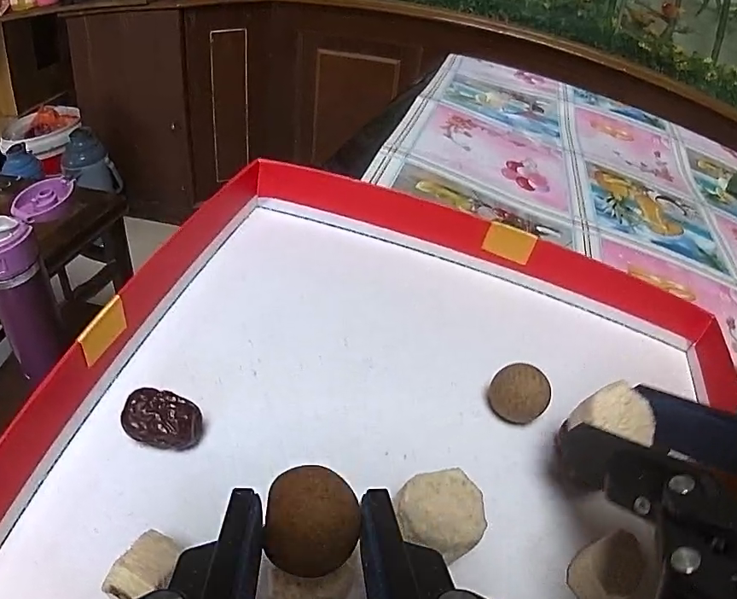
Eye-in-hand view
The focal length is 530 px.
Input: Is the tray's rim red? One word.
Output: Yes
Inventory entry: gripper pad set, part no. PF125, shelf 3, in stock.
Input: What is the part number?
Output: PF125
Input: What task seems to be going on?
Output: Picking up small items
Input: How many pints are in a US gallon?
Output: 8 pints
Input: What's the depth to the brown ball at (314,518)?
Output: ~4.1 in
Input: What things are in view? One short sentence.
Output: There are brown balls, pale chunky pieces, a dark wrinkled date-like item, black grippers, a red-rimmed tray, a patterned tablecloth, a purple flask and wooden cabinets.
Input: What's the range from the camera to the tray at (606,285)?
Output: ~9.9 in
